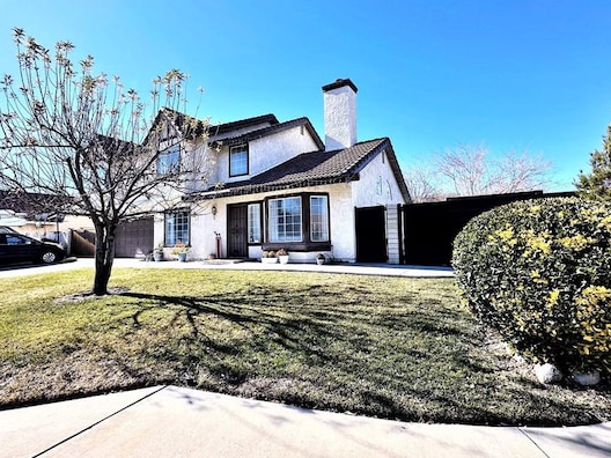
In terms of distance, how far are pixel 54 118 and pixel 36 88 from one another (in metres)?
0.59

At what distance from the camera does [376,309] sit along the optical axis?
545 cm

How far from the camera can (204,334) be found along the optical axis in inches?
180

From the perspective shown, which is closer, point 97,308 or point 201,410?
point 201,410

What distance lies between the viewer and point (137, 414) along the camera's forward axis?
9.33 ft

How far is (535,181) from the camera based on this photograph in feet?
88.7

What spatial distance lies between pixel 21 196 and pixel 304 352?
20.9ft

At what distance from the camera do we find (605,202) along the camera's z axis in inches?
125

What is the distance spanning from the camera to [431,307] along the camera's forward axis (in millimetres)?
5511

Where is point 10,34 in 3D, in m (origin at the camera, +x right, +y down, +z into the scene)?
(-5.00, -3.33, 5.62)

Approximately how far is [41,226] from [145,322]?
86.8 feet

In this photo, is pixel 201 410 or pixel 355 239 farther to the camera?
pixel 355 239

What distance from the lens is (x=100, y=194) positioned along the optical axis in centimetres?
670

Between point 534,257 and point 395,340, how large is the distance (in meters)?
1.89

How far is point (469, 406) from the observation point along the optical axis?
2.82 m

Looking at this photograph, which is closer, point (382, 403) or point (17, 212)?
point (382, 403)

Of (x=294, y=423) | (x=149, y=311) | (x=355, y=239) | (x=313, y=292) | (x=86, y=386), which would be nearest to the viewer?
(x=294, y=423)

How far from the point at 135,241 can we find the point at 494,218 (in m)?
17.9

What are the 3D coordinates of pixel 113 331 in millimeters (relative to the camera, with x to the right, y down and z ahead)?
(-2711, 1448, 4811)

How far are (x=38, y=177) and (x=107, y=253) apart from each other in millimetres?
1899

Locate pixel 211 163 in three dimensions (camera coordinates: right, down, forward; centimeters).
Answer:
(-394, -277, 1388)

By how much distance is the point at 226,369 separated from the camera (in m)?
3.62

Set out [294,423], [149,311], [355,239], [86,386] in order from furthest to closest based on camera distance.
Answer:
1. [355,239]
2. [149,311]
3. [86,386]
4. [294,423]
